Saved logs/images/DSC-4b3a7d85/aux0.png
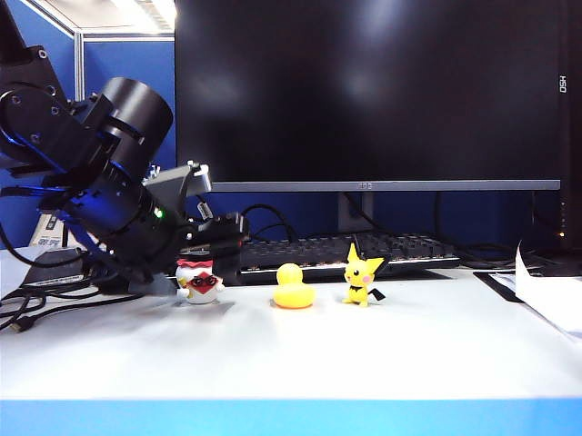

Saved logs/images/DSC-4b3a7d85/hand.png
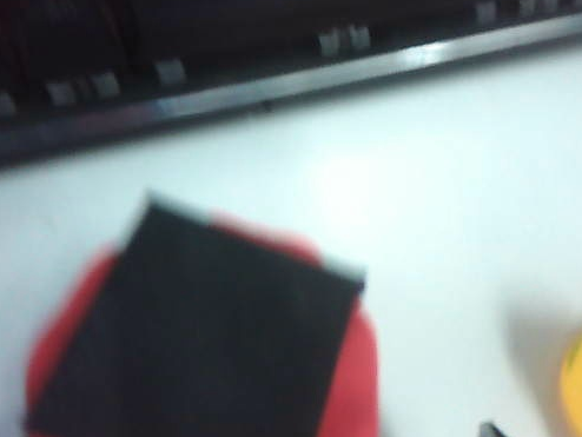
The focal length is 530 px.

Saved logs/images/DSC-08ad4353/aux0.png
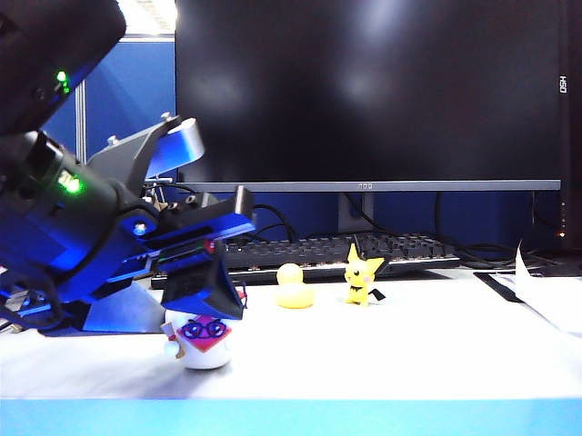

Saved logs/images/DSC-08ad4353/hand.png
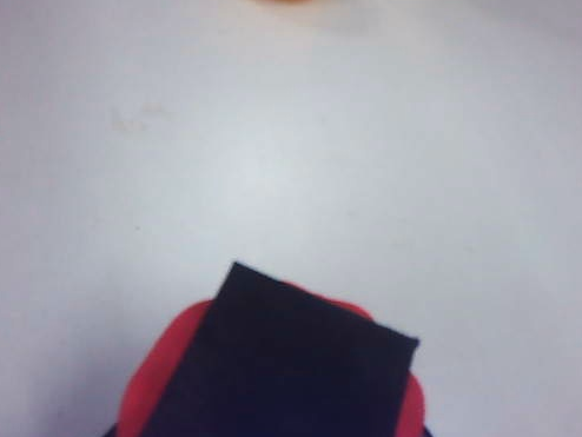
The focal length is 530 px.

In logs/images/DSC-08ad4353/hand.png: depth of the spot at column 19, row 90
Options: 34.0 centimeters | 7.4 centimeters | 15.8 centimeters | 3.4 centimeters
15.8 centimeters
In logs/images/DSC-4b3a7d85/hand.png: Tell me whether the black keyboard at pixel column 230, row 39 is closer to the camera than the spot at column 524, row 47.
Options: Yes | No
Yes
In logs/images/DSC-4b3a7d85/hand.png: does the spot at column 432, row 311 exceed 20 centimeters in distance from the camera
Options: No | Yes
No
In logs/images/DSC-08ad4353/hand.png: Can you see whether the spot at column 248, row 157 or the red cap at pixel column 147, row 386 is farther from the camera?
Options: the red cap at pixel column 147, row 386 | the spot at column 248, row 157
the spot at column 248, row 157
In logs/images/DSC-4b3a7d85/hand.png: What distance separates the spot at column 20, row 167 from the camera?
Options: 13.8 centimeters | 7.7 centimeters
13.8 centimeters
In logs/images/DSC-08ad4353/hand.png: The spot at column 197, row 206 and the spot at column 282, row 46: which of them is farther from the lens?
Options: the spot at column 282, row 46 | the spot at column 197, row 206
the spot at column 282, row 46
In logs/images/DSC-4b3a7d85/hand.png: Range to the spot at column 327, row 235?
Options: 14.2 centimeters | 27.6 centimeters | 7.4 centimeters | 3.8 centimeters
14.2 centimeters
